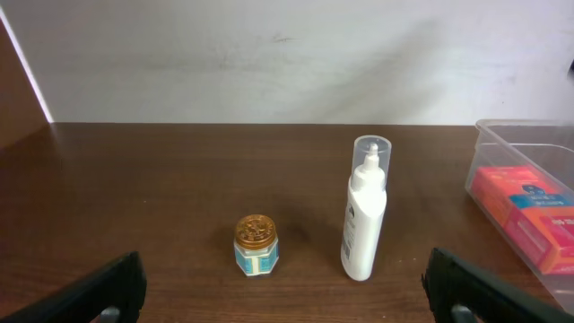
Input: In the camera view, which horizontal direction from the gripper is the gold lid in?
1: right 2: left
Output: 2
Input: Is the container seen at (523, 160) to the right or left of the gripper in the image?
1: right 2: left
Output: 1
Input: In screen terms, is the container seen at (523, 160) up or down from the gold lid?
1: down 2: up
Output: 2
